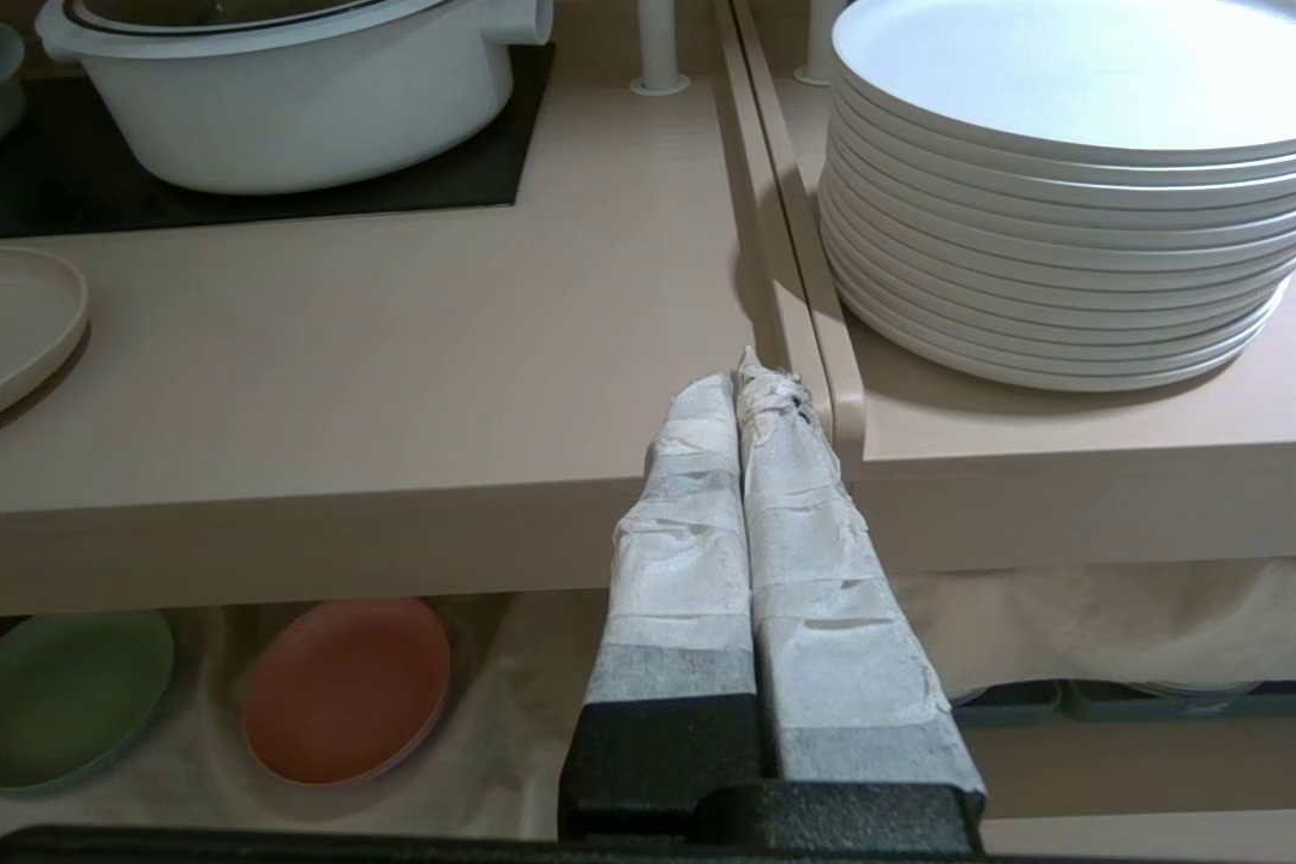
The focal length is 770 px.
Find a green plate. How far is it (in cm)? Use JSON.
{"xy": [57, 696], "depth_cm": 73.6}
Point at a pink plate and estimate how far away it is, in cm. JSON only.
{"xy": [346, 688], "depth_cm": 73.4}
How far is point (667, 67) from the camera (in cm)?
66.6
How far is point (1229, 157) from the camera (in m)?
0.282
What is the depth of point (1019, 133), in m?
0.291
